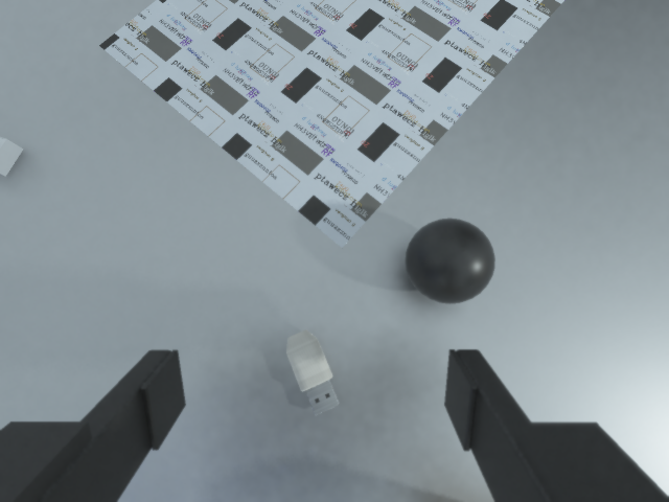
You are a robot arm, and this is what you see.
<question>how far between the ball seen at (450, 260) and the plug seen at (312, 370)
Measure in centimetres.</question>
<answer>7.9 centimetres</answer>
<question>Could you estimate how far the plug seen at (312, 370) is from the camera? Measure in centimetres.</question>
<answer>15.9 centimetres</answer>
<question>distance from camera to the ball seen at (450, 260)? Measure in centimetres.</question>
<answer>14.2 centimetres</answer>
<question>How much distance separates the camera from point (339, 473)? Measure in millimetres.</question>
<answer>157 millimetres</answer>
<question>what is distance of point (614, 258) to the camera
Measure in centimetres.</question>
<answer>18.0 centimetres</answer>
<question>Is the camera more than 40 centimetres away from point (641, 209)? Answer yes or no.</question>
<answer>no</answer>
